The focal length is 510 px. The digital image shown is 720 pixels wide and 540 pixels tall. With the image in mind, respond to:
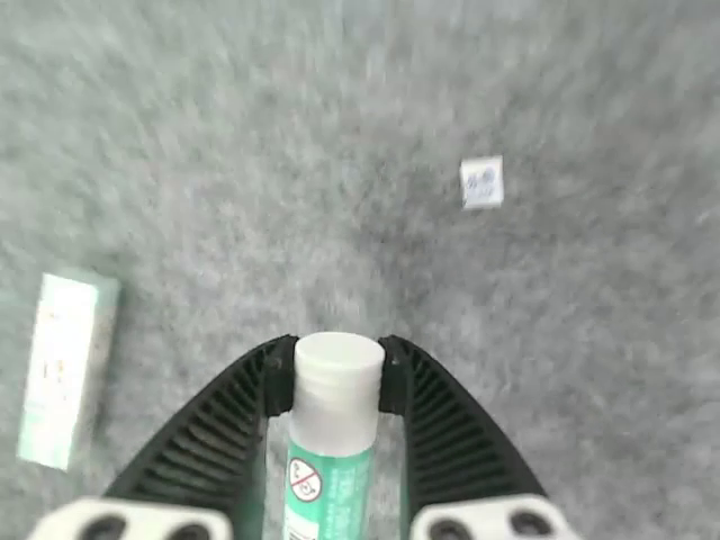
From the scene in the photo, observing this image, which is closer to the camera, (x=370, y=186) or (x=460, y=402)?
(x=460, y=402)

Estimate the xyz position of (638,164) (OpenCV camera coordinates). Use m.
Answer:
(0.087, -0.031, 0.156)

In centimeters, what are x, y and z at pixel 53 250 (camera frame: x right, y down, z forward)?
(-9.9, -0.5, 16.8)

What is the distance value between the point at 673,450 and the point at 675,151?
9.9 centimetres

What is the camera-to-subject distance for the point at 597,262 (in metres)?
0.16

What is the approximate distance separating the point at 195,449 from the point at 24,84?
13.5 centimetres

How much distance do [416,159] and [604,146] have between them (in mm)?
57

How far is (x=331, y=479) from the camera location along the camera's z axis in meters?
0.12

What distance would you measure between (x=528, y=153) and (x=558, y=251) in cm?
3.2

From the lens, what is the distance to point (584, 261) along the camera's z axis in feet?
0.53

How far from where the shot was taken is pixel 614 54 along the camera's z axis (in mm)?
151

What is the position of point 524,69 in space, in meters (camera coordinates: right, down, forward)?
(0.051, -0.058, 0.152)

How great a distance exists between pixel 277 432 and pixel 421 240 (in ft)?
0.27

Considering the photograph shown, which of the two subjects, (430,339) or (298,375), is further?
(430,339)

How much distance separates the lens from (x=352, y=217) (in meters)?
0.16

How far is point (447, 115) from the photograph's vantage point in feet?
0.51

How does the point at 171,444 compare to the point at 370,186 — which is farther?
the point at 370,186

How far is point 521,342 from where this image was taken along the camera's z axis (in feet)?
0.55

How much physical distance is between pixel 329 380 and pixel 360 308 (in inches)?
2.16

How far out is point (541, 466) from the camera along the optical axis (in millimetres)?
176

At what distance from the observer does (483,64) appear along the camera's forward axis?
15.3cm
